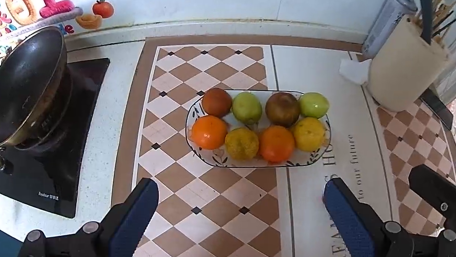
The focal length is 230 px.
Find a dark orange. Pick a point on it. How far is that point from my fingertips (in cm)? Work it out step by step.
Where the fingertips would meet: pixel (239, 174), depth ≈ 13.1 cm
Dark orange: pixel (276, 141), depth ≈ 37.5 cm
Ahead = object depth - fingertip depth = 37.5 - 13.1 = 24.4 cm
Right of the fingertips ≈ 6.1 cm
Down from the fingertips ≈ 0.8 cm
Total distance = √(ahead² + right² + down²) = √(24.4² + 6.1² + 0.8²) = 25.2 cm
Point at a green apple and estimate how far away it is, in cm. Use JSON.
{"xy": [313, 104], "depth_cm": 40.1}
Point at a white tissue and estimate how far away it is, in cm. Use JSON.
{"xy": [352, 70], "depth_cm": 52.2}
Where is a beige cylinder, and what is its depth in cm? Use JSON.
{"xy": [405, 65], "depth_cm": 37.9}
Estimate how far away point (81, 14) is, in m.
0.45
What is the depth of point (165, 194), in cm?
37.6
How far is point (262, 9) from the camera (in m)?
0.51
